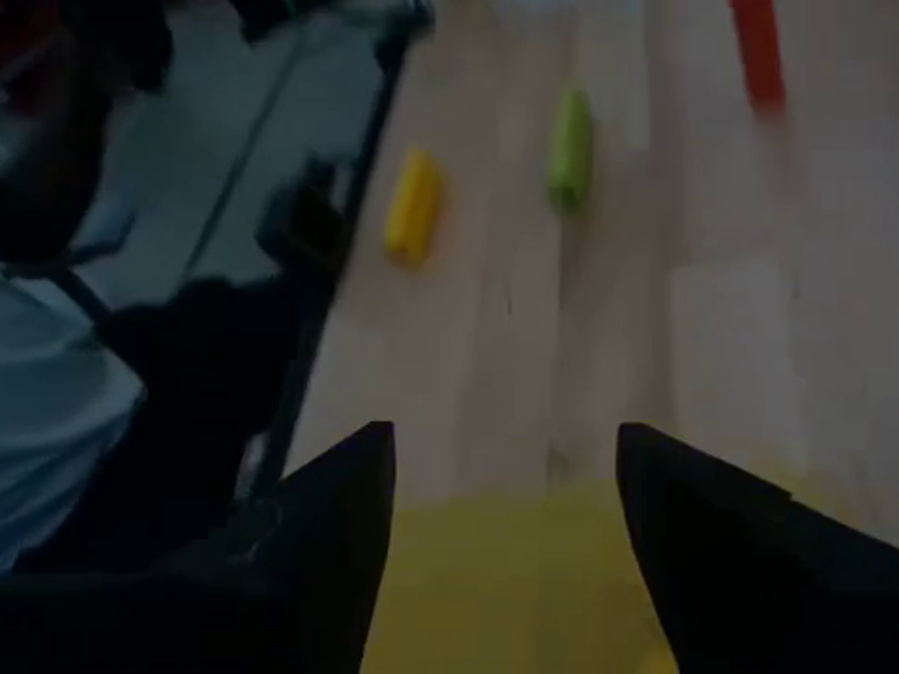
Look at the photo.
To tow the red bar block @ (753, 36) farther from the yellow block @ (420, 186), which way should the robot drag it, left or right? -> right
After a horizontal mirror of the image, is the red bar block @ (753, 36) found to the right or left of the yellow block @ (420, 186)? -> left
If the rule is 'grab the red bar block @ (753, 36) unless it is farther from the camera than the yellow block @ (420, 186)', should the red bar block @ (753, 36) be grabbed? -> yes
